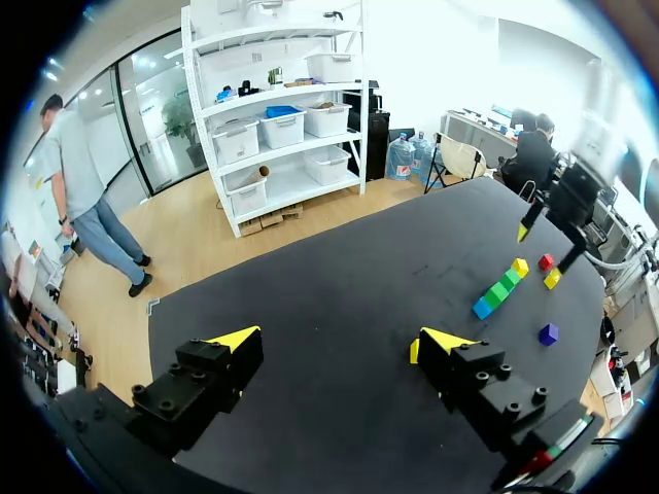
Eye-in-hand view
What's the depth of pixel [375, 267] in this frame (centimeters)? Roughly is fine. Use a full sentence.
The distance from the camera to pixel [375, 267] comes out to 40cm.
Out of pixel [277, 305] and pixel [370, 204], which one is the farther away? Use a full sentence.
Measured from the camera, the farther of pixel [277, 305] and pixel [370, 204] is pixel [370, 204].
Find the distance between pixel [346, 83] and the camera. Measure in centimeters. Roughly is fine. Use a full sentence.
The z-distance from the camera to pixel [346, 83] is 111cm.
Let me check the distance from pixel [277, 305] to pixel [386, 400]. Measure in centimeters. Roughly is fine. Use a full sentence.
From pixel [277, 305] to pixel [386, 400] it is 23cm.
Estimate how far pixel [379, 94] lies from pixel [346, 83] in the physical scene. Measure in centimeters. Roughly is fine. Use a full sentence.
The distance of pixel [346, 83] from pixel [379, 94] is about 72cm.
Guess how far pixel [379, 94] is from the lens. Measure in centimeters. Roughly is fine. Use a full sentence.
The camera is separated from pixel [379, 94] by 163cm.
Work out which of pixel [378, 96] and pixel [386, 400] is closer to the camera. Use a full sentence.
Checking pixel [378, 96] against pixel [386, 400], the one with less depth is pixel [386, 400].
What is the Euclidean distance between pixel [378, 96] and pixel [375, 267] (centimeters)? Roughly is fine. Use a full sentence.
The distance separating pixel [378, 96] and pixel [375, 267] is roughly 176cm.
